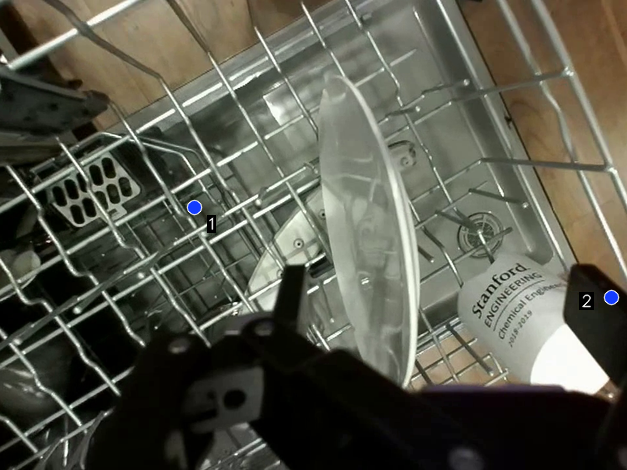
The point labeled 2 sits 12.9 cm from the camera.
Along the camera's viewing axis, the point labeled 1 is 81.4 cm out.
